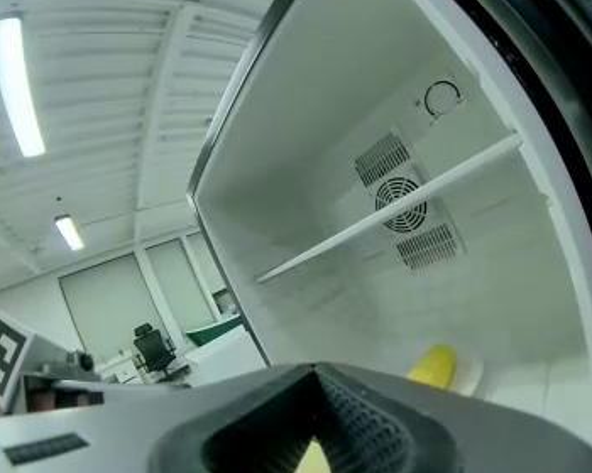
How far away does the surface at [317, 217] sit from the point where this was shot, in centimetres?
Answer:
That's 48.5 cm.
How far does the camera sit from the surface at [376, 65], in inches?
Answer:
Somewhere near 9.9 in.
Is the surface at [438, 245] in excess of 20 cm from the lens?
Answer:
yep
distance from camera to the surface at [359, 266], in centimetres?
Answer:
About 45.0 cm from the camera.
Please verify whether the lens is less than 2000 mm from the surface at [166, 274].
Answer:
nope
